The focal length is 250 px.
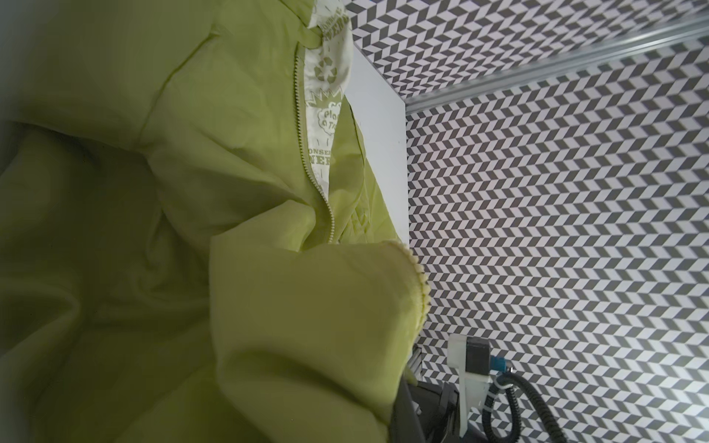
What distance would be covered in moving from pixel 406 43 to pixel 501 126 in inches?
12.81

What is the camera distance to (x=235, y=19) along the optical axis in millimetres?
224

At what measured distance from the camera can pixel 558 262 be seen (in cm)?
65.1

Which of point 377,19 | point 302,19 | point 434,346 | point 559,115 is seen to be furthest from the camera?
point 434,346

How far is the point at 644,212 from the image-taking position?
1.846 ft

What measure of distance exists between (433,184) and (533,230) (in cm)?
30.0

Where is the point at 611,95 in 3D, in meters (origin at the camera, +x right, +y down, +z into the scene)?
(0.536, -0.314, 0.570)

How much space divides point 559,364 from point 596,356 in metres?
0.089

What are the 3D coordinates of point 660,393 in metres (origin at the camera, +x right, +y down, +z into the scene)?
(0.664, 0.335, 0.574)

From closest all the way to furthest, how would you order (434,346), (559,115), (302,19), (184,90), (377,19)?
(184,90) < (302,19) < (377,19) < (559,115) < (434,346)

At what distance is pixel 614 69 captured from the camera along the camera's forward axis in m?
0.562

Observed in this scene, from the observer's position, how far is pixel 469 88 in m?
0.704

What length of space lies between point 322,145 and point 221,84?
0.398 feet

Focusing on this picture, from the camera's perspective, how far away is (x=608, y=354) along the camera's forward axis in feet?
2.023

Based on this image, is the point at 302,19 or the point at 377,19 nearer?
the point at 302,19

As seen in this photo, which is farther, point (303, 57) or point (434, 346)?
point (434, 346)

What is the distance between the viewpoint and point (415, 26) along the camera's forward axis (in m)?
0.513

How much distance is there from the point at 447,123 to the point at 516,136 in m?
0.193

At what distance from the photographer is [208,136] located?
7.57 inches

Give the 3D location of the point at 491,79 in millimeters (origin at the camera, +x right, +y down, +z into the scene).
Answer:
(309, -408, 675)

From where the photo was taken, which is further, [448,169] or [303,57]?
[448,169]

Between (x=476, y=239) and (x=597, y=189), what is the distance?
11.76 inches

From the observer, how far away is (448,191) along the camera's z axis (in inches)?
30.30
